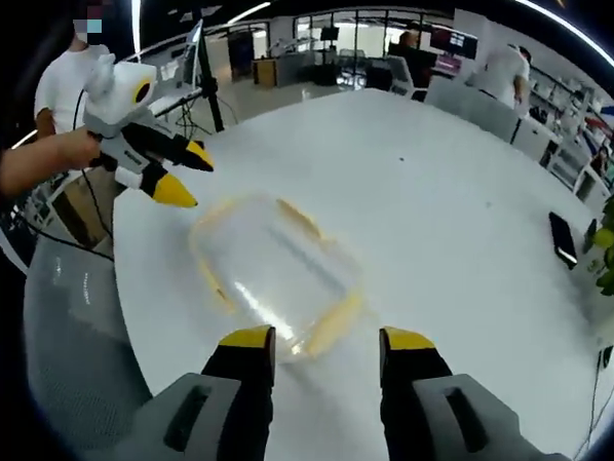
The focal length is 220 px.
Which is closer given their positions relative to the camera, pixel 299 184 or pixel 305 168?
pixel 299 184

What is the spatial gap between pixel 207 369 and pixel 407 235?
28.8cm

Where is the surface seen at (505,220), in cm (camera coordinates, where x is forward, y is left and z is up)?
(28.7, -37.7, 2.2)

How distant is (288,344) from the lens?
20.5 cm

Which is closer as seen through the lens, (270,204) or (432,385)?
(432,385)

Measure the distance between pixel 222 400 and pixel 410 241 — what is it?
0.944ft

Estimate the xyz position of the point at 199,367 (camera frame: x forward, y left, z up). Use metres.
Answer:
(0.188, 0.124, -0.152)

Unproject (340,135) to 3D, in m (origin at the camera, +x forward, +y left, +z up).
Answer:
(0.503, -0.080, 0.239)

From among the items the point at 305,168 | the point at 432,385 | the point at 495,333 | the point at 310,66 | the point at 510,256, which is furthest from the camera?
the point at 310,66

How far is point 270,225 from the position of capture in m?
0.317

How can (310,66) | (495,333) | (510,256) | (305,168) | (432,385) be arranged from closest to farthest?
(432,385), (495,333), (510,256), (305,168), (310,66)

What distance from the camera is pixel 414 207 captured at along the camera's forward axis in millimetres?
320

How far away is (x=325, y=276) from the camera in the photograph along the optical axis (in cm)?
25.6

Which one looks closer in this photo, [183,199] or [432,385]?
[432,385]

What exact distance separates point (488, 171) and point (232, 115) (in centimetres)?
339.2

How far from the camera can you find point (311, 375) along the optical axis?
18.2 cm

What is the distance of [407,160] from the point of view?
1.361 ft

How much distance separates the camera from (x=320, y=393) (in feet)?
0.552

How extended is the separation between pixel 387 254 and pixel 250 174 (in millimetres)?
299

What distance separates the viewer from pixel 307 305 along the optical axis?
0.233 metres

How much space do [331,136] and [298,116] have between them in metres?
0.190

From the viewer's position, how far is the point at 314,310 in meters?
0.229

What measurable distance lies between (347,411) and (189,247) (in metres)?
0.302
